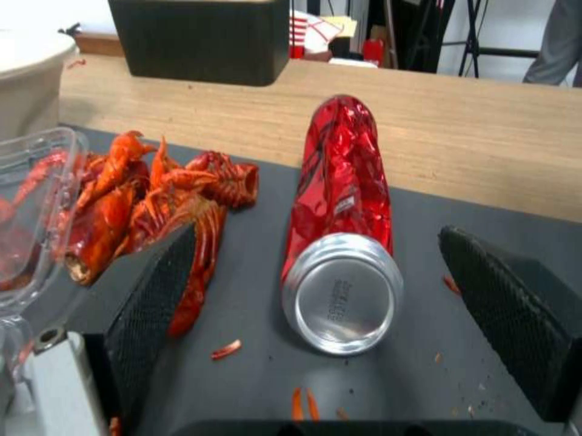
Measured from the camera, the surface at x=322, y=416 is 13.3 cm away.
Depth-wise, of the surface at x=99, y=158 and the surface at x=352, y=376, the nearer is the surface at x=352, y=376.
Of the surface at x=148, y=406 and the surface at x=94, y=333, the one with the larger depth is the surface at x=148, y=406.
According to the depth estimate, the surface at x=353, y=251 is 11.8 cm from the camera.
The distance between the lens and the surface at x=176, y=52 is 38.9 cm.
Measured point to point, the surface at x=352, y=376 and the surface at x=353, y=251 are 5.5 cm apart.
